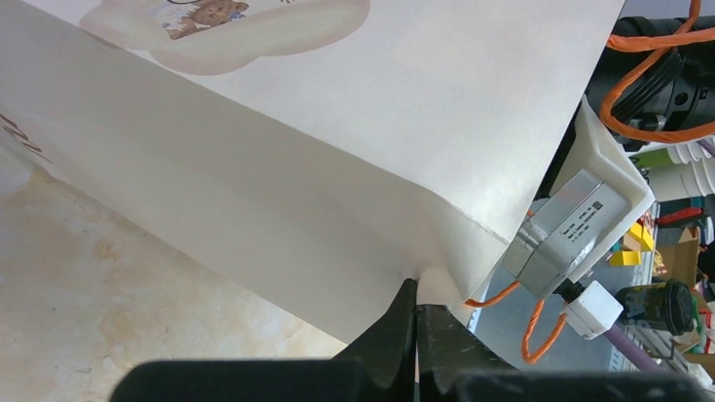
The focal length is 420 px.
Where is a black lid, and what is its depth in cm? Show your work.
Position in the image: (679, 297)
Opposite edges: (677, 280), (680, 333)
Size in the image = √((680 - 677)² + (333 - 280)²) = 53 px
Real size ≈ 8.4 cm
Depth = focal length · real size / size in the image = 420 · 8.4 / 53 = 66.6 cm
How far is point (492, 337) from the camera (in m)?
0.503
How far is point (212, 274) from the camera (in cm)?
30.3
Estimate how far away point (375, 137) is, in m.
0.114
